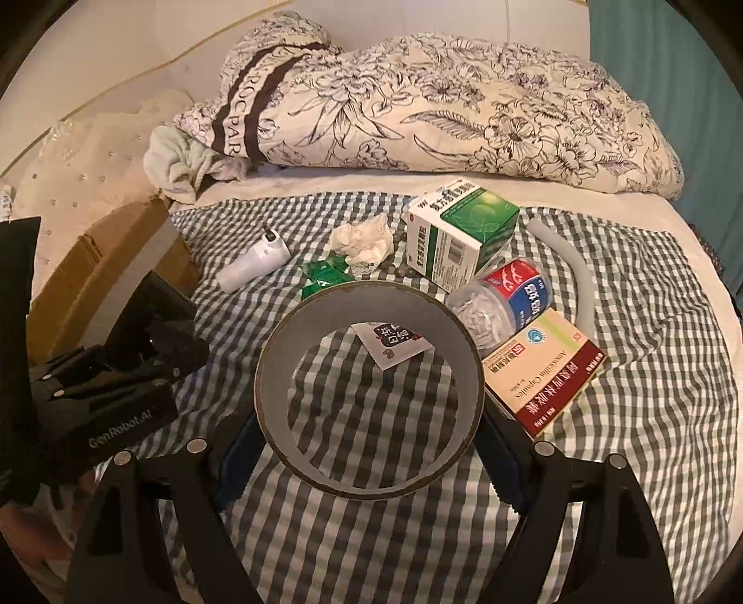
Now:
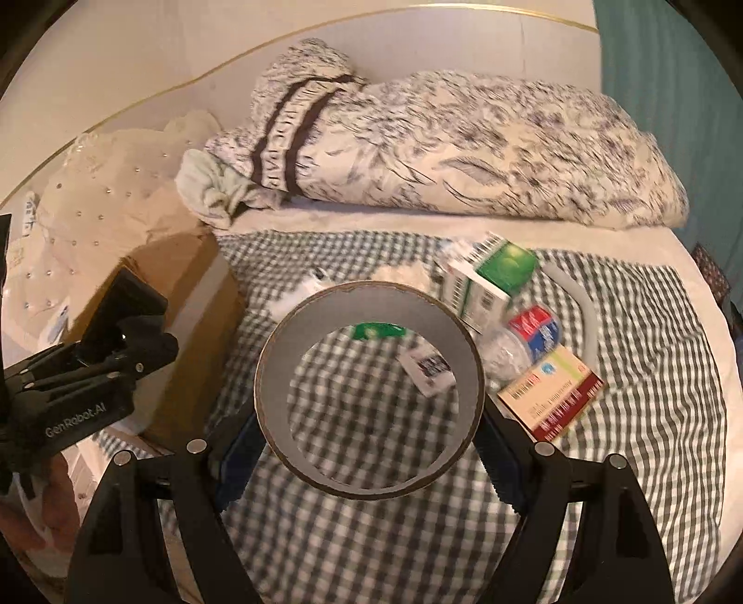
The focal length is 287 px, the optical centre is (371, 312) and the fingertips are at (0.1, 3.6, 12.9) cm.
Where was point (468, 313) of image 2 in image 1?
[436, 271]
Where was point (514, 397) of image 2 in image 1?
[493, 372]
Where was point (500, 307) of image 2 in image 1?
[472, 260]
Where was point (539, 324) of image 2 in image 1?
[523, 281]
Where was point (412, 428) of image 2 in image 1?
[365, 408]
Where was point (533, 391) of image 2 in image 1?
[518, 364]
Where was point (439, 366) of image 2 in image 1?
[400, 334]
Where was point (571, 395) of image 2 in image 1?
[565, 369]
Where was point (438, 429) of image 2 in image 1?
[397, 410]
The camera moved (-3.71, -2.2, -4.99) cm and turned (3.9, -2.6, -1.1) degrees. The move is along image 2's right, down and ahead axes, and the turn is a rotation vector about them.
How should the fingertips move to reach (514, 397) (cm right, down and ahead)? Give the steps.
In image 1: (493, 372)
Lens distortion: too large to triangulate
Depth by eye: about 24.1 cm
Right of the camera: about 13.7 cm
Down from the camera: about 8.2 cm
From the fingertips = (right, down, depth) - fingertips = (13.7, 8.2, 24.1) - (0.1, 3.6, 12.9) = (13.6, 4.6, 11.2) cm
Would closing now pinch that exact spot? no
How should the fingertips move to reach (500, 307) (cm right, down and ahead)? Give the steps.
In image 1: (472, 260)
Lens distortion: too large to triangulate
Depth by eye: about 27.9 cm
Right of the camera: about 13.4 cm
Down from the camera: about -0.4 cm
From the fingertips = (right, down, depth) - fingertips = (13.4, -0.4, 27.9) - (0.1, 3.6, 12.9) = (13.3, -4.0, 15.0) cm
Would closing now pinch that exact spot? no
